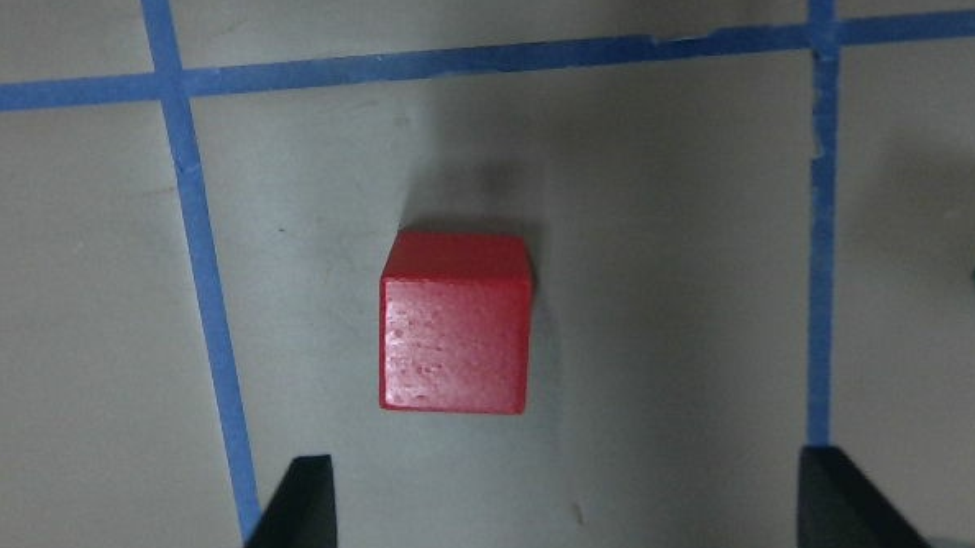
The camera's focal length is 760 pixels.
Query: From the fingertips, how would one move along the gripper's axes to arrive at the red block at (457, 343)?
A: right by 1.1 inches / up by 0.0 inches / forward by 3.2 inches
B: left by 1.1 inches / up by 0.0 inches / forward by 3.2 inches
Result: B
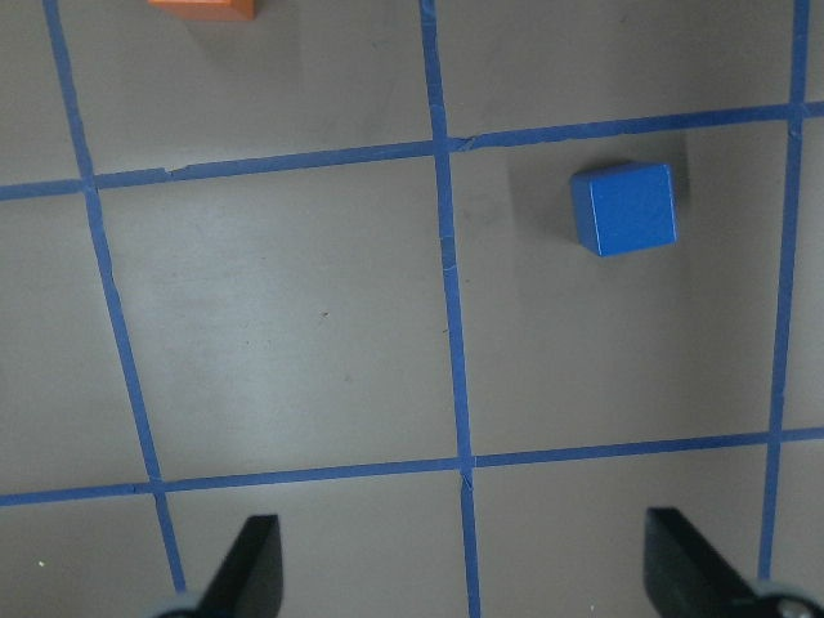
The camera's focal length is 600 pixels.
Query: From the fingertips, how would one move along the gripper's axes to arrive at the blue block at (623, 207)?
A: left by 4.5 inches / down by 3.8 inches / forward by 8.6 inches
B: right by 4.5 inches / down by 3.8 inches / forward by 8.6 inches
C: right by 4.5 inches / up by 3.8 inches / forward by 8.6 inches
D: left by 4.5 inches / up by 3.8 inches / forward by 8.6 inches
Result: C
